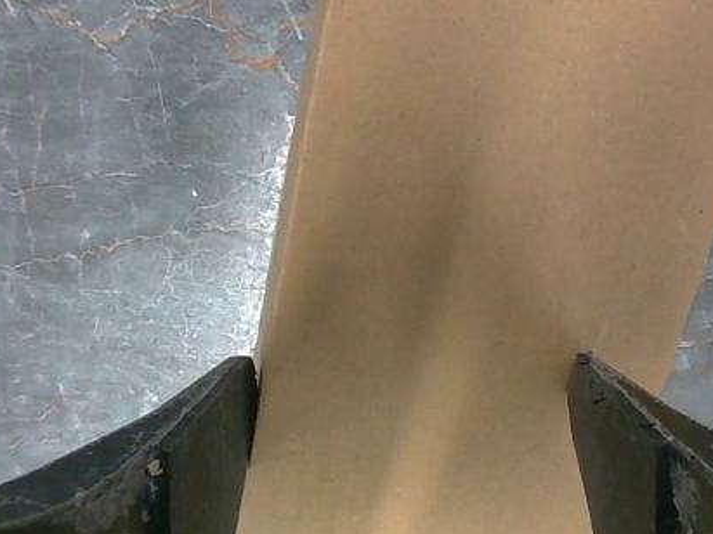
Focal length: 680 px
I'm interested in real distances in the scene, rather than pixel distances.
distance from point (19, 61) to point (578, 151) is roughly 17.4 centimetres
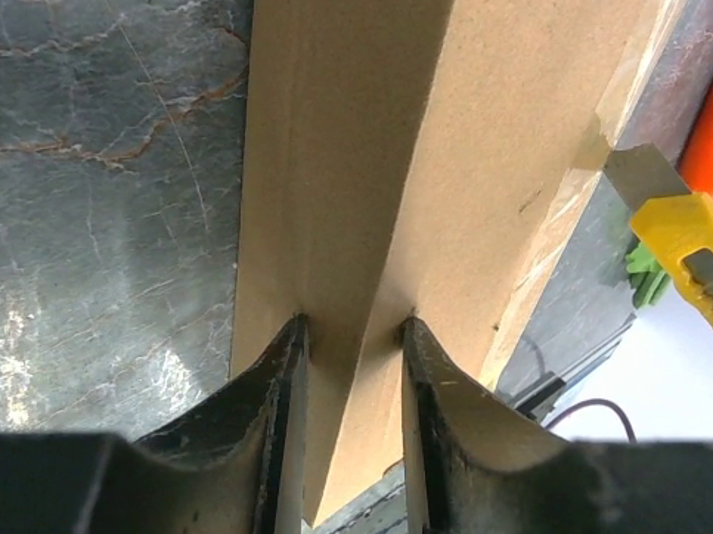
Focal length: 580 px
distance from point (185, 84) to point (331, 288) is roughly 5.2 centimetres
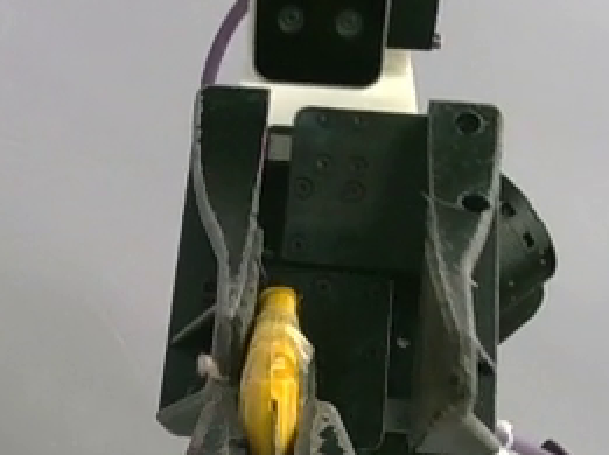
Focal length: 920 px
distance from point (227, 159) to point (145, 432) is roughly 66.0 centimetres
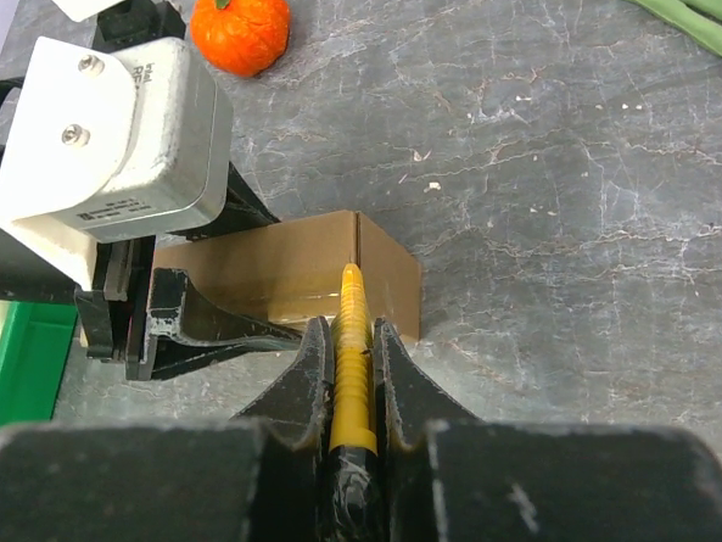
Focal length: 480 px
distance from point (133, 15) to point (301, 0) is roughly 31.9 centimetres
